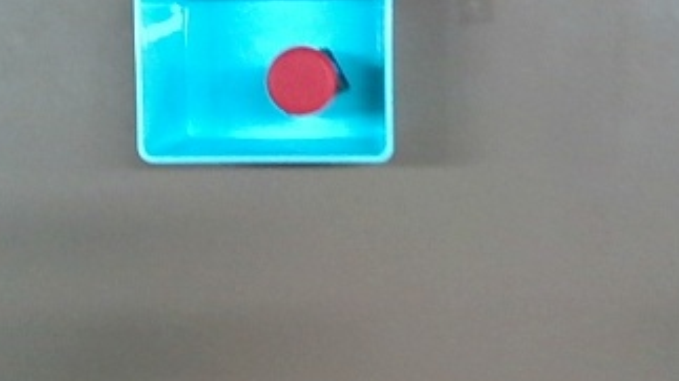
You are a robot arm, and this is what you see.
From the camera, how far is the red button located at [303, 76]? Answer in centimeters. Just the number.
45.0

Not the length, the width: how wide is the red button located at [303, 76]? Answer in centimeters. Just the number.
4.0

